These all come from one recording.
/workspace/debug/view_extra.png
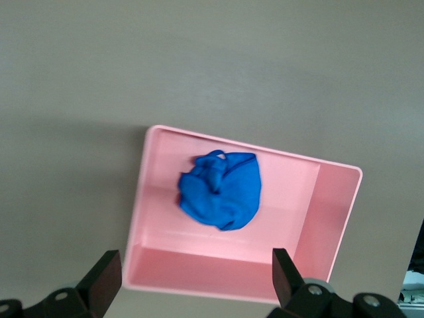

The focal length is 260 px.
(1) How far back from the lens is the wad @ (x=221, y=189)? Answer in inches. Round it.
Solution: 16 inches
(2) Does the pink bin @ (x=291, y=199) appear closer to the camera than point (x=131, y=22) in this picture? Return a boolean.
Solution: false
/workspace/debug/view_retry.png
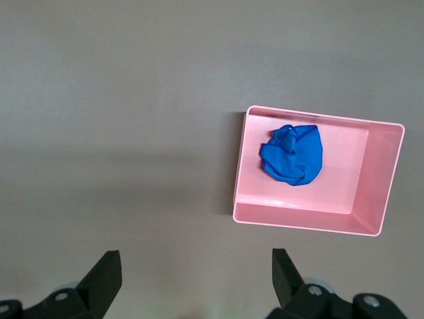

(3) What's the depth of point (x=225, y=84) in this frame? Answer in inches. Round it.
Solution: 23 inches
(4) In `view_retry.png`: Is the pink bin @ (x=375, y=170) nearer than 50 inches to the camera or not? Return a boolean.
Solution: true
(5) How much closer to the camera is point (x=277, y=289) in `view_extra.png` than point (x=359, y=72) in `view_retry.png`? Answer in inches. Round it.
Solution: 18 inches
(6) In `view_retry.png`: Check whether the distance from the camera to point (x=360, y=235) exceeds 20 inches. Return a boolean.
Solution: true
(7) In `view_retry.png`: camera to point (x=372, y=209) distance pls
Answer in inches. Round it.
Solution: 23 inches
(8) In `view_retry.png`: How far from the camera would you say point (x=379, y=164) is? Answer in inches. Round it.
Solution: 22 inches
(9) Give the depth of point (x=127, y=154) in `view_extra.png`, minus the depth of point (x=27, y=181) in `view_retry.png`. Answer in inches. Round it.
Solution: -7 inches
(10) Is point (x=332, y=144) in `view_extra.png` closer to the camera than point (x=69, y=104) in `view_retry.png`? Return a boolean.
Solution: true
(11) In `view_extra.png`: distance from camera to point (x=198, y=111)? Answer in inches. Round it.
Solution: 17 inches
